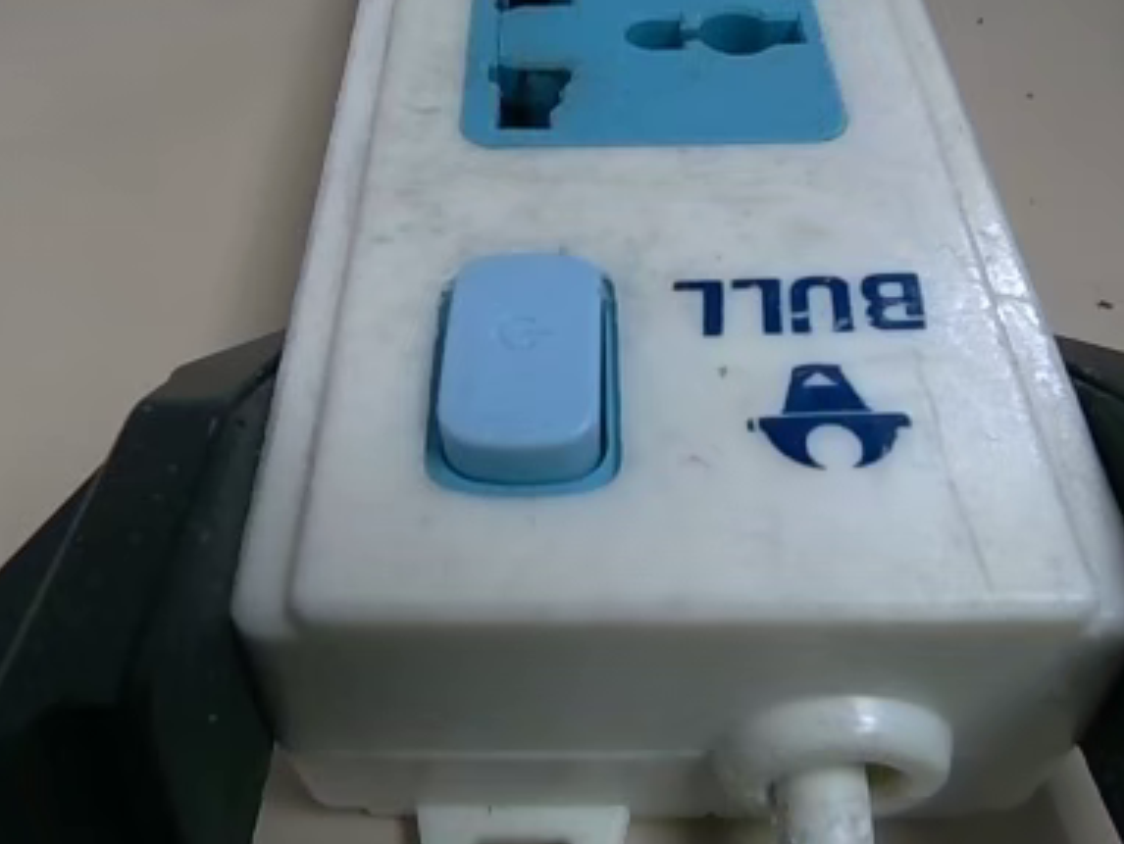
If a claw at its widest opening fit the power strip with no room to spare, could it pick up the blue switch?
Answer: yes
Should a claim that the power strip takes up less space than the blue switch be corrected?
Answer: yes
